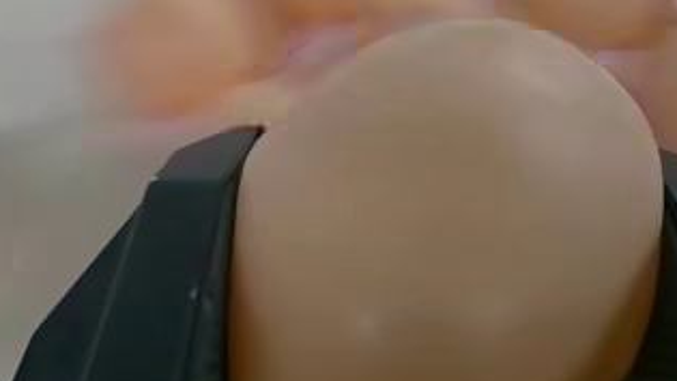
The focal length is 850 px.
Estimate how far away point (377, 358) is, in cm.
6.7
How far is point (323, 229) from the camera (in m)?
0.070
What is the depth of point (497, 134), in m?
0.071
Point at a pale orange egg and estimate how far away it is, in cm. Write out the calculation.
Position in the image: (443, 252)
Edges: (236, 245), (656, 274)
Size in pixels = √((656 − 236)² + (274 − 245)²) = 421 px
True size ≈ 3.6 cm
Distance = focal length × true size ÷ size in pixels = 850 × 3.6 ÷ 421 = 7.3 cm
